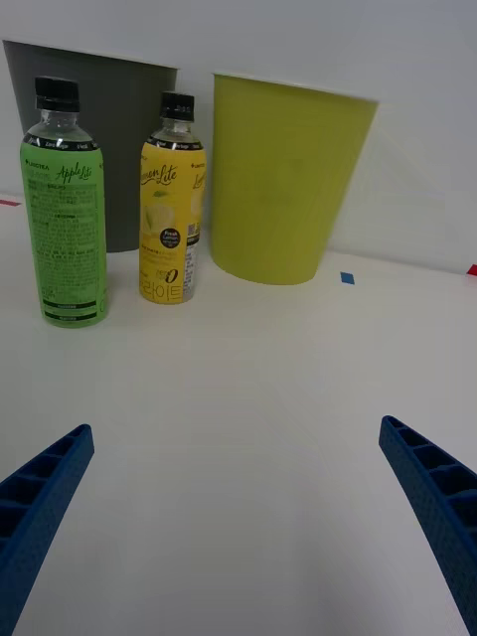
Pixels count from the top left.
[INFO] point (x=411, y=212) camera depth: 61.1 centimeters
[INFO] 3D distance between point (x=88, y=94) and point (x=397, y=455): 45.7 centimeters
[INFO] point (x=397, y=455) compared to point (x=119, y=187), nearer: point (x=397, y=455)
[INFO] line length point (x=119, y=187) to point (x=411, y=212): 44.1 centimeters
